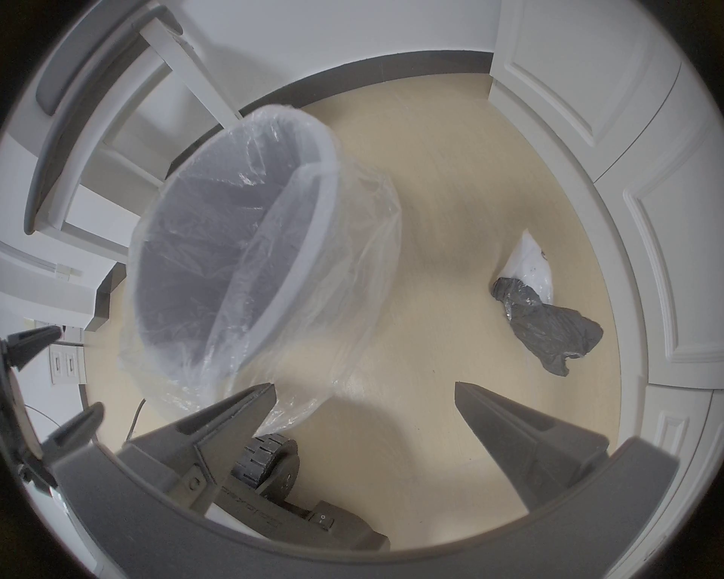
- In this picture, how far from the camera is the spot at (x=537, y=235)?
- around 28.9 cm
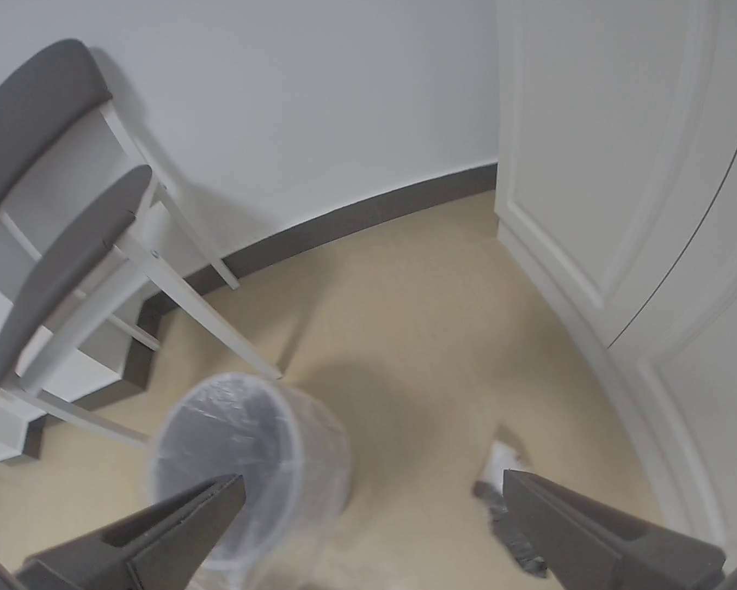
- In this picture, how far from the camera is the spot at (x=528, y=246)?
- around 53.5 cm
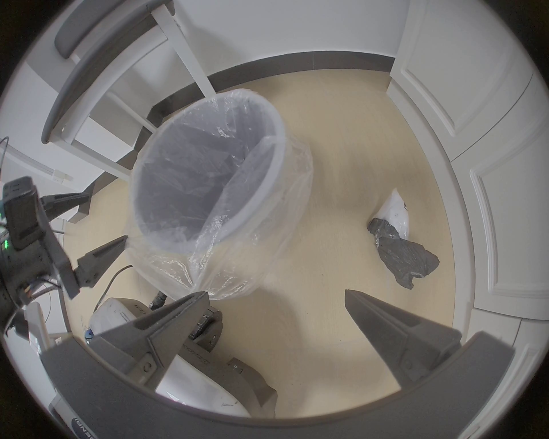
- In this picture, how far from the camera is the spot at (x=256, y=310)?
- around 33.3 cm
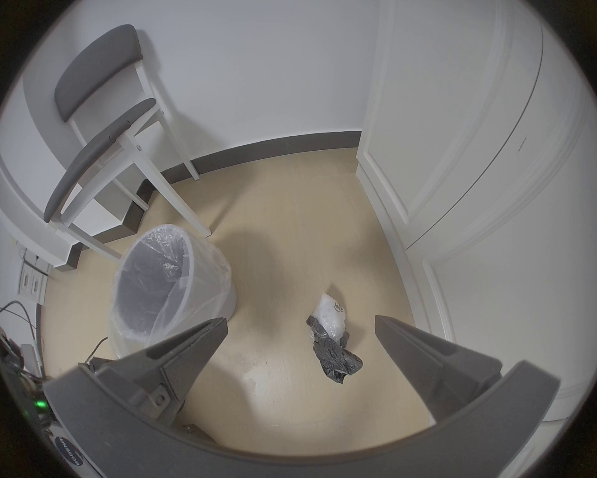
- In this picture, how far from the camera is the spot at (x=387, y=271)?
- around 45.1 cm
